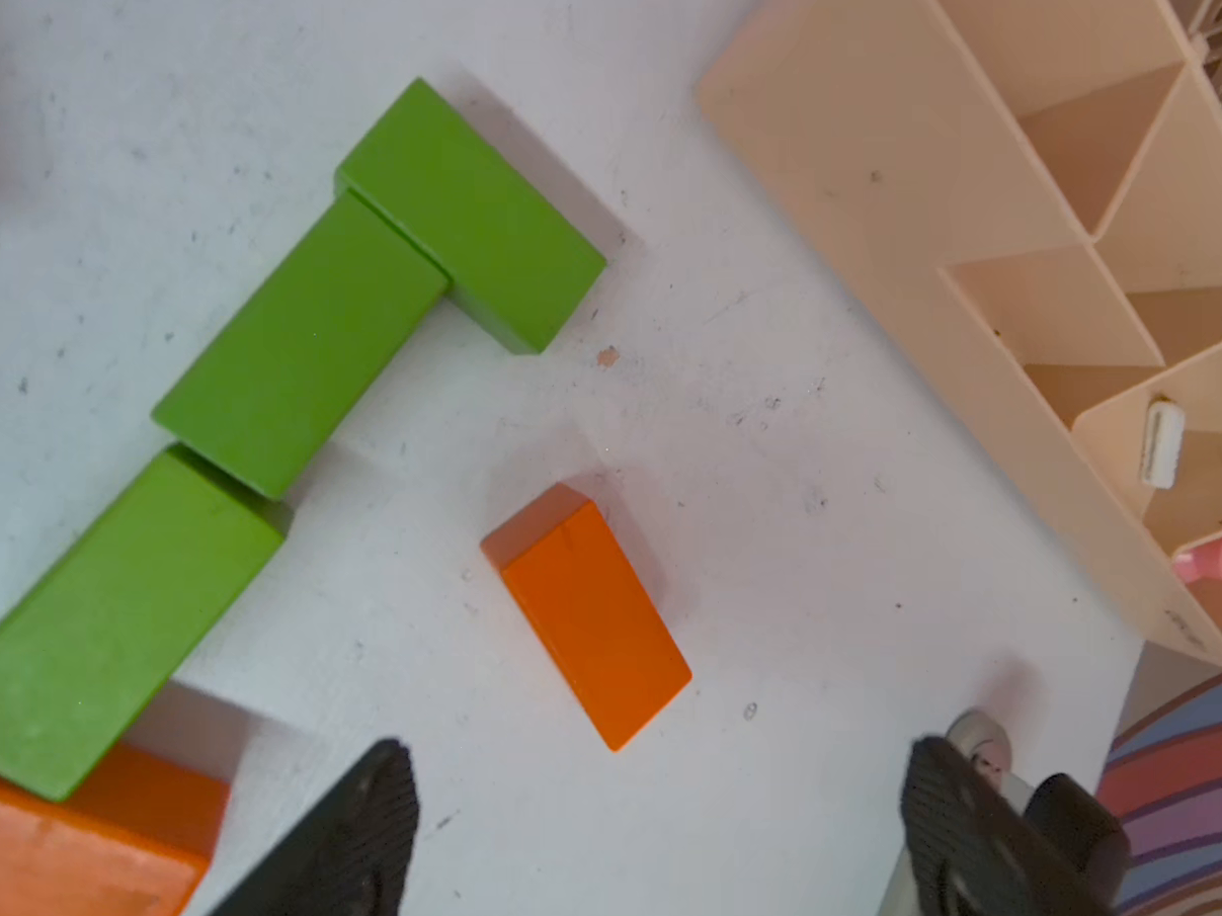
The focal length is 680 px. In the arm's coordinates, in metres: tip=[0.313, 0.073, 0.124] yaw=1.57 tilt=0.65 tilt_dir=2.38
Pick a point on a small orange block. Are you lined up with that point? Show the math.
Small orange block: pixel (587, 613)
Where the gripper would land if it went straight down: (515, 596)
Gap right in the picture ~ 0.019 m
Gap up in the picture ~ -0.006 m
Picture right, in the arm's axes = (cos(yaw), sin(yaw)) = (cos(1.57), sin(1.57)) = (0.001, 1.000)
Picture up, in the arm's axes = (-sin(yaw), cos(yaw)) = (-1.000, 0.001)
Move = gap right * picture right + gap up * picture up = 0.019 * (0.001, 1.000) + (-0.006) * (-1.000, 0.001) = (0.006, 0.019) m
Goal = tip + move = (0.313, 0.073) + (0.006, 0.019) = (0.319, 0.092) m
Length of the move = sqrt(0.006**2 + 0.019**2) = 0.01992 m
Lined up (within 0.02 m)? 0.01992 < 0.02, so yes
